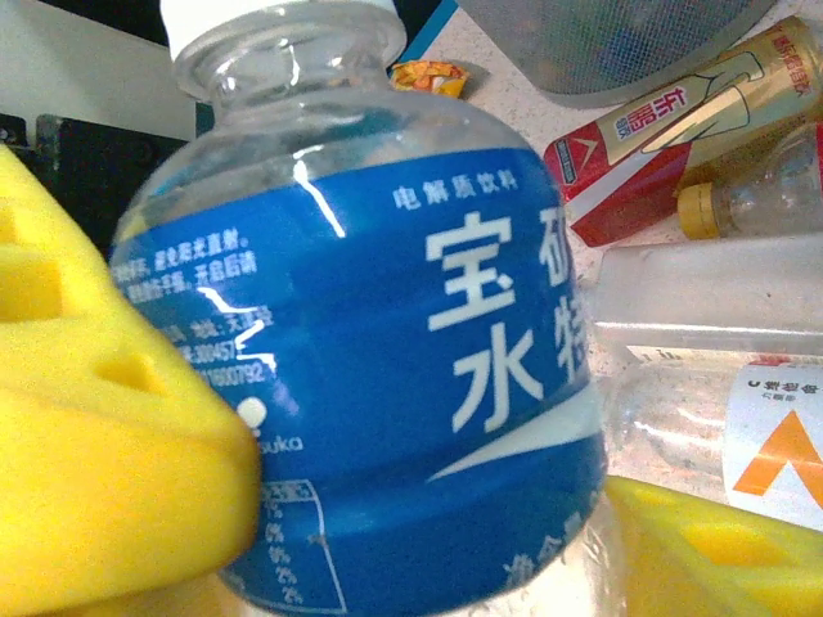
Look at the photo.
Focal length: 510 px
- If the red-labelled bottle at 630,154 were pushed sideways toward the image's middle, would it go left or right?
- left
- Is it false that the red-labelled bottle at 630,154 is closer to the camera than the blue-labelled bottle at 386,373?
- yes
- Which direction, as seen by the camera, would carry the blue-labelled bottle at 386,373 away from the red-labelled bottle at 630,154 rather than toward it: right or left?
- left
- If the blue-labelled bottle at 386,373 and the red-labelled bottle at 630,154 were lined up directly in front of the lens without changing how far each is from it, which would be at least partly hidden, the red-labelled bottle at 630,154 or the blue-labelled bottle at 386,373?
- the red-labelled bottle
